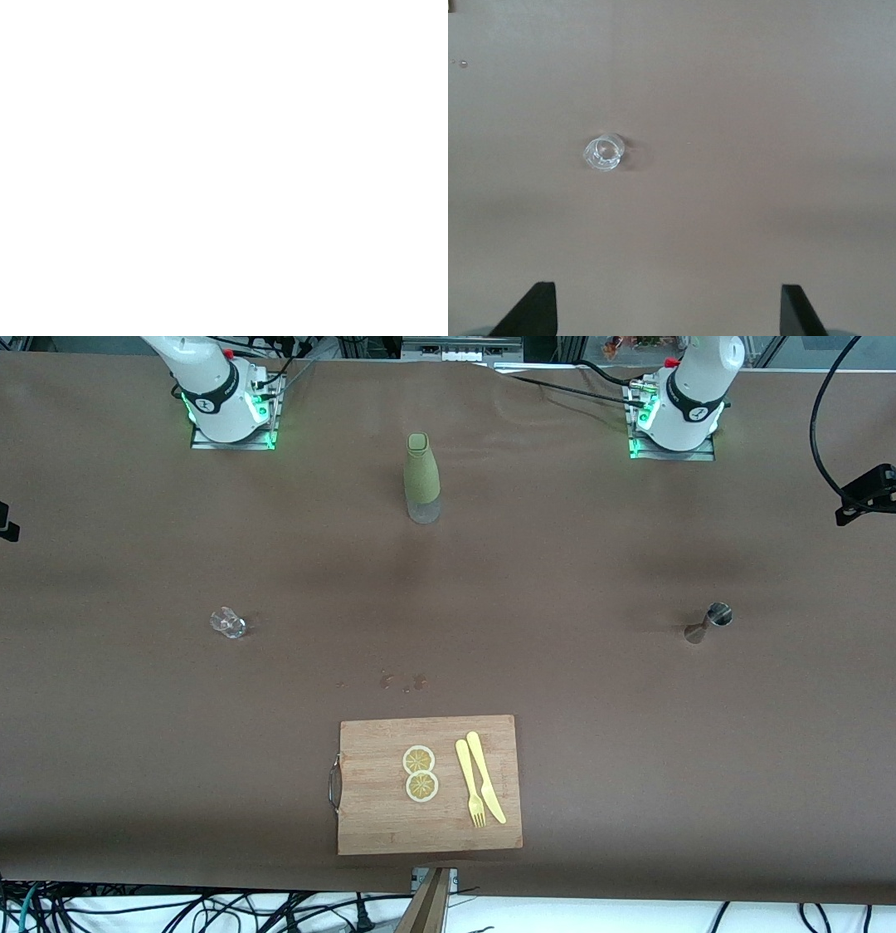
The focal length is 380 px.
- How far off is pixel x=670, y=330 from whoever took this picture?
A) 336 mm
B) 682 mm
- B
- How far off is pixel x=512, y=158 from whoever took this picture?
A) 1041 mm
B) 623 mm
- B
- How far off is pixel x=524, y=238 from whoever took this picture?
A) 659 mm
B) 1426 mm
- A
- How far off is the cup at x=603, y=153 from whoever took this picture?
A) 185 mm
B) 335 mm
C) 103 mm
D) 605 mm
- D
